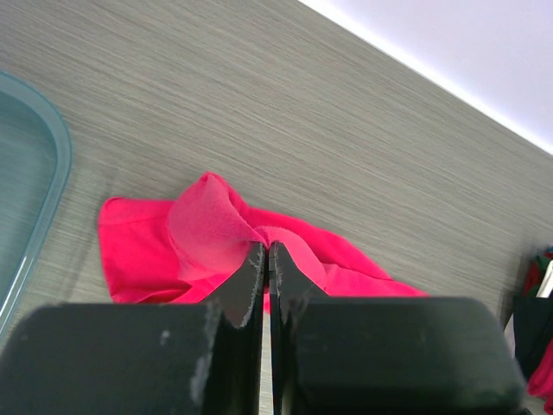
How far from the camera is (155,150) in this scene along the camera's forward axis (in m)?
0.409

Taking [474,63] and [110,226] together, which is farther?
[474,63]

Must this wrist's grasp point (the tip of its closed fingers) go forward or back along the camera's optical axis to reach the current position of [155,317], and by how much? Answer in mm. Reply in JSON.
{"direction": "back", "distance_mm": 116}

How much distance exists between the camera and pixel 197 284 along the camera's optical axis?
37.2cm

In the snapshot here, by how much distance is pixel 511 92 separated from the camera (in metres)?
0.572

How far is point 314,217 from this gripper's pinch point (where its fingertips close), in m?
0.325

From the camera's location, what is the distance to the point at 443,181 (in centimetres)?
56.2

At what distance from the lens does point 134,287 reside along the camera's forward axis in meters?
0.371

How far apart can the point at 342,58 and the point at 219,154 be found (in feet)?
0.845

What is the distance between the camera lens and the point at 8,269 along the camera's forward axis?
0.342 m

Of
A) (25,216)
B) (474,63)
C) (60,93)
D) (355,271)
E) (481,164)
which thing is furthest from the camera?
(481,164)

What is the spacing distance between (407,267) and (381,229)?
2.82 inches

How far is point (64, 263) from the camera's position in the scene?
0.360m

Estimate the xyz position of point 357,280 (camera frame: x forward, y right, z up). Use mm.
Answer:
(451, 106, -95)

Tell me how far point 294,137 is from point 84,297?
324 millimetres

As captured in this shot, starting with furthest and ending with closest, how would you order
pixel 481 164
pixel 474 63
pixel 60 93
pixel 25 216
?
pixel 481 164, pixel 474 63, pixel 60 93, pixel 25 216

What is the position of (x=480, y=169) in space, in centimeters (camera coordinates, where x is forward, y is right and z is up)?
(59.7, 36.1, 7.0)

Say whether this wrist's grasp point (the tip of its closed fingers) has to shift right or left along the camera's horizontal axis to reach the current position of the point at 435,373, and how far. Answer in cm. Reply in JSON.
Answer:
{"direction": "right", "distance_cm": 1.8}

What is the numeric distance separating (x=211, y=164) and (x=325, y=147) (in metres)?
0.168

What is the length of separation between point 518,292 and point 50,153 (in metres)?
0.733

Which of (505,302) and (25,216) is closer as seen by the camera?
(25,216)

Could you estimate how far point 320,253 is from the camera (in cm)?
44.9

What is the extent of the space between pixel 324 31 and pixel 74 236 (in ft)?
1.478

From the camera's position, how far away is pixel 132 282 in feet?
1.217

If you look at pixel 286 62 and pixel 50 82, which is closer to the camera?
pixel 50 82

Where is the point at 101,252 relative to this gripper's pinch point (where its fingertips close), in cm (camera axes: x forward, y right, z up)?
(22.0, -18.9, -2.8)

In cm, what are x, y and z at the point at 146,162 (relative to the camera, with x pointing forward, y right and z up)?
(40.4, -15.6, 5.6)
